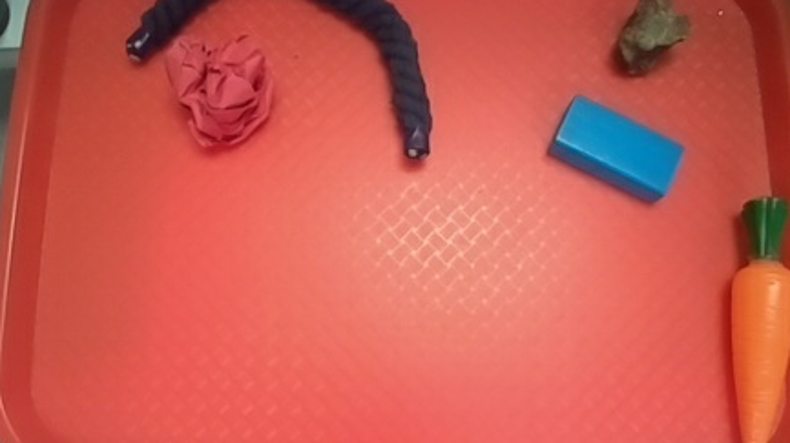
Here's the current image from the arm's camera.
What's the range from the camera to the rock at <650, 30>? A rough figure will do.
29 cm
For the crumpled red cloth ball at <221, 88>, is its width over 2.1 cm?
yes
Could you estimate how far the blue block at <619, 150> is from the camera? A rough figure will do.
30 cm
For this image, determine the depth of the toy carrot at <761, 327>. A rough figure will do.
28 cm
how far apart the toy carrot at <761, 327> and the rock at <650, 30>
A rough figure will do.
16 cm
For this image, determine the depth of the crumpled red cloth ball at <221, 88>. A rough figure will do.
29 cm
